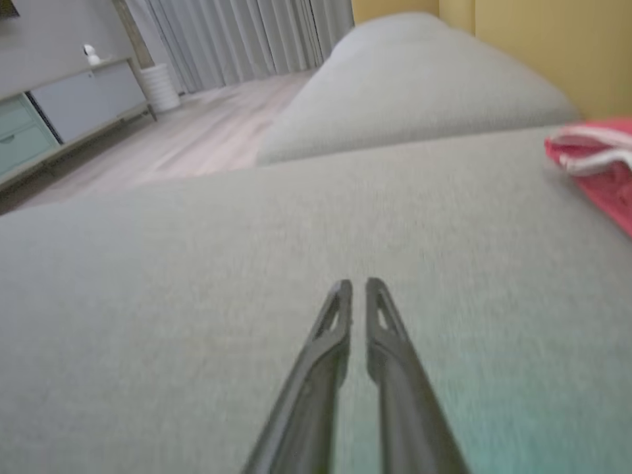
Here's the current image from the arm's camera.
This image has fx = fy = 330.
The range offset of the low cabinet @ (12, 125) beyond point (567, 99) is 1.4 meters.
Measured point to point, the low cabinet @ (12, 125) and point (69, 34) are 1.2 meters apart.
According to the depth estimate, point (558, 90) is 0.5 meters from the camera.
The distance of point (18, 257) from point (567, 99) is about 0.7 meters.
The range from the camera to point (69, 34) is 2.6 meters.
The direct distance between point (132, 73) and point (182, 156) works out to 1.3 meters.
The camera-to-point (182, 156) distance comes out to 1.9 meters.
